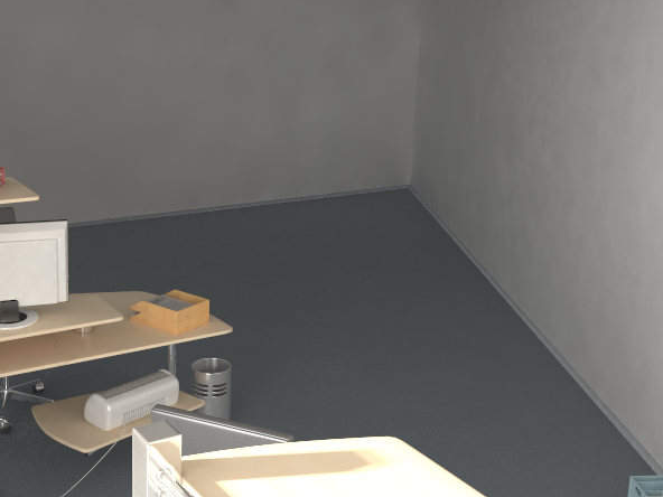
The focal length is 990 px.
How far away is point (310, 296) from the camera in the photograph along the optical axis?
749cm

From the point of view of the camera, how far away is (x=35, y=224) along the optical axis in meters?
4.30

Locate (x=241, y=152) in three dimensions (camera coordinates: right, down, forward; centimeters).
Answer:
(-90, -95, 984)

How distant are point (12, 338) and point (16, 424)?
1.34 metres

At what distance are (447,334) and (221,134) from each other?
3.77m

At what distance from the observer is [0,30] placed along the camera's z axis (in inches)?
324

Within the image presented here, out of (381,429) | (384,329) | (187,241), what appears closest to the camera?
(381,429)

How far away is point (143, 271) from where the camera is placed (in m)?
7.88

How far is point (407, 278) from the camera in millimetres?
8005

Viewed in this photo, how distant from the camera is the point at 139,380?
4.89m

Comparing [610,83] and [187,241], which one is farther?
[187,241]

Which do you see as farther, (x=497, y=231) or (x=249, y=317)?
(x=497, y=231)

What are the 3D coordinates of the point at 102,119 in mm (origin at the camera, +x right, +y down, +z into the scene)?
(-2075, -1172, 8938)

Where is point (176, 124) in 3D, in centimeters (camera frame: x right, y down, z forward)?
(-147, -117, 936)

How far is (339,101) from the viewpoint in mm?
10338

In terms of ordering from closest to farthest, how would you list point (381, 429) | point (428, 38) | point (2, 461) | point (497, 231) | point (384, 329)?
point (2, 461)
point (381, 429)
point (384, 329)
point (497, 231)
point (428, 38)

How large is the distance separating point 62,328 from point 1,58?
187 inches

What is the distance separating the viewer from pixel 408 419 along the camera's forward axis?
5.59 m

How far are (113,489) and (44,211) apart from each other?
15.2 feet

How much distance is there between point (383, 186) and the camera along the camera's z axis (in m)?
11.0

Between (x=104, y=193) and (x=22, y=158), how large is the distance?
84cm

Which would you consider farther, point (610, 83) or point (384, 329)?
point (384, 329)

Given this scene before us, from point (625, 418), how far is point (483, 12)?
157 inches
